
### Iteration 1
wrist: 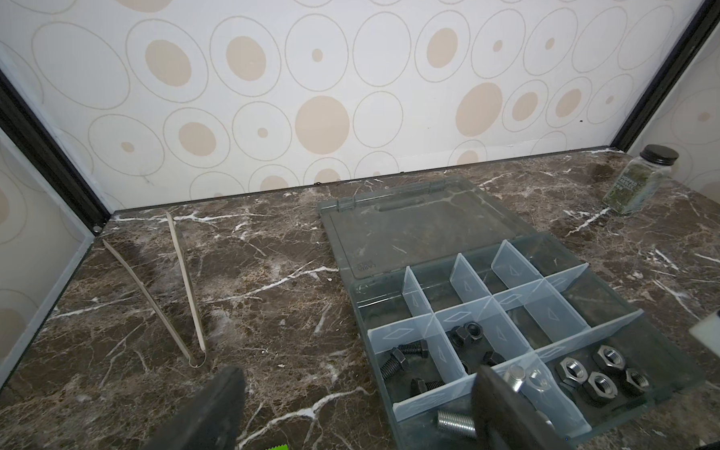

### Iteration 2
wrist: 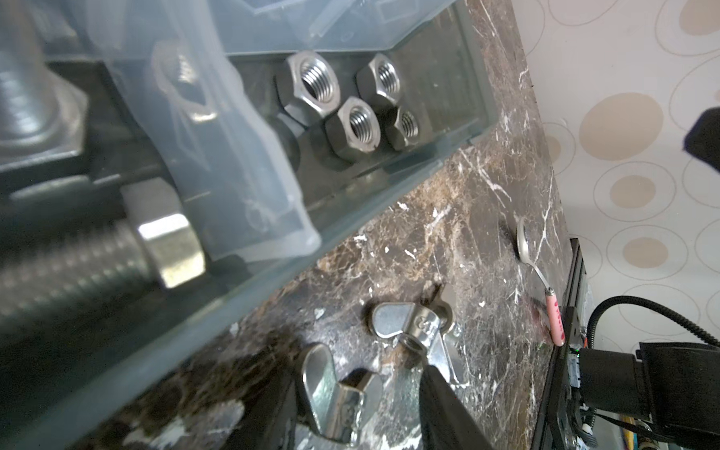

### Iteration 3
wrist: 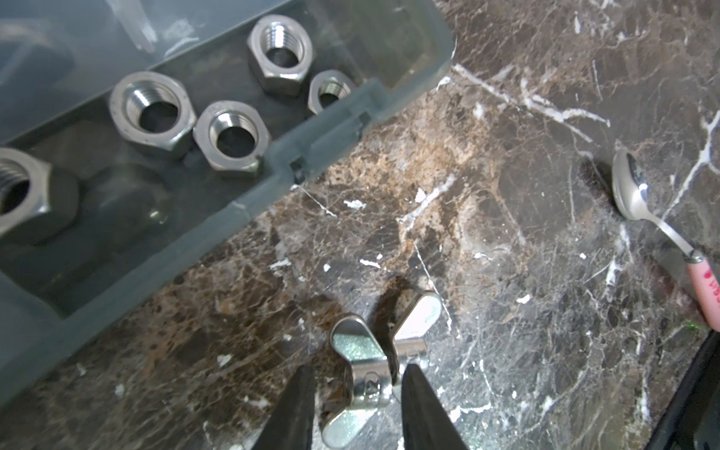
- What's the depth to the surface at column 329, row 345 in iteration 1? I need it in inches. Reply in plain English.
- Close to 13 in.
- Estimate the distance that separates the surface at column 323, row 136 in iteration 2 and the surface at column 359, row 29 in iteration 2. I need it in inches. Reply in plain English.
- Straight line: 2 in.
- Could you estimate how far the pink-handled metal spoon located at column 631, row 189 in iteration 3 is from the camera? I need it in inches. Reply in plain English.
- It's roughly 7 in from the lens.
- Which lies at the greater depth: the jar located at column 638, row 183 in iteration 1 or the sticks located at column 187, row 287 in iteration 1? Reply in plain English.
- Farther: the jar
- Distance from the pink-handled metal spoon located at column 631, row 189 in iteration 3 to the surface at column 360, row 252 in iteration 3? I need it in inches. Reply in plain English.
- Close to 7 in.
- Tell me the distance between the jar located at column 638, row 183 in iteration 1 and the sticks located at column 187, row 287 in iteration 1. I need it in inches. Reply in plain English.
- Roughly 28 in in a straight line.
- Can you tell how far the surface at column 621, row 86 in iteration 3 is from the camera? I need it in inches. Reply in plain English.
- Looks like 8 in.
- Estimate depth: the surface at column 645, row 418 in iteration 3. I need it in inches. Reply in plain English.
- That's 7 in.
